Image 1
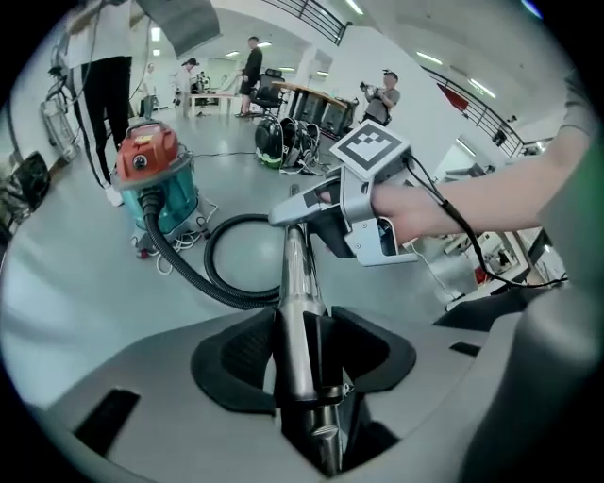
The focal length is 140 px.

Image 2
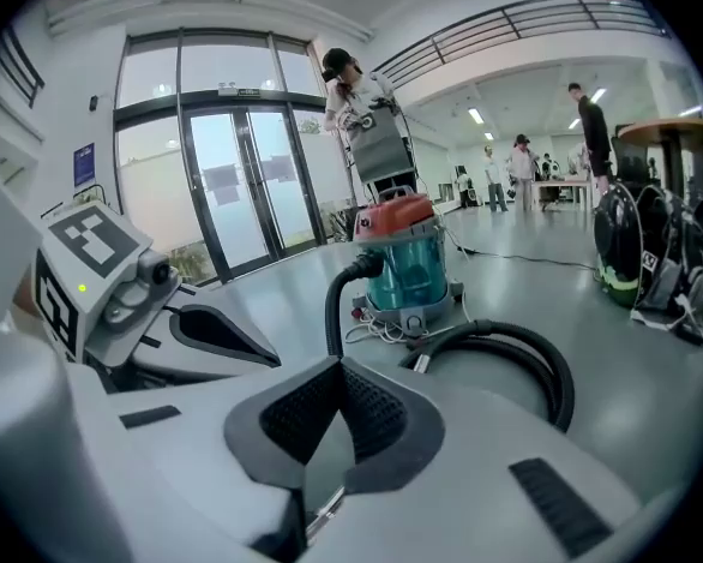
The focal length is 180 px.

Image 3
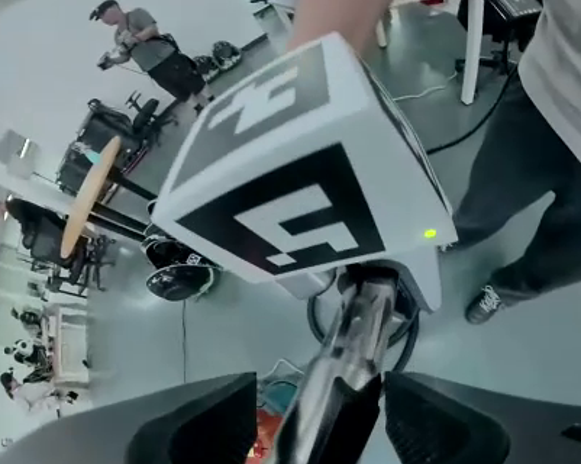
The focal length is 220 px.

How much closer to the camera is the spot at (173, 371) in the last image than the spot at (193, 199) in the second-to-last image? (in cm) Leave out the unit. 33
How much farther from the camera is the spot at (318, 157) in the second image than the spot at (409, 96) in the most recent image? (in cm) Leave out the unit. 145
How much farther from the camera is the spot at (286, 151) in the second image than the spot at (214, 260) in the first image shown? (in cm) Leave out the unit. 177
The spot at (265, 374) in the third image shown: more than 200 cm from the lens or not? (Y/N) N
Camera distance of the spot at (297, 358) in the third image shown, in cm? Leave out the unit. 94
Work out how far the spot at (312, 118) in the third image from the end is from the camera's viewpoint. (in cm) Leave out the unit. 326
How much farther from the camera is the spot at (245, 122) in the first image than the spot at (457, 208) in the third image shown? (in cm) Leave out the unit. 135
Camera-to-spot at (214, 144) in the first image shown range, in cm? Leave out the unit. 123
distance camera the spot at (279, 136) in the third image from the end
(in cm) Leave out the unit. 94
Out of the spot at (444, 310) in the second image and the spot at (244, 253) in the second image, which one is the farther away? spot at (244, 253) in the second image
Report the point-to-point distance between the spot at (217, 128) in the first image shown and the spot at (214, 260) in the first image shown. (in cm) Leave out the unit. 220
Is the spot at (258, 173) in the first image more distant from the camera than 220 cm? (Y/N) N
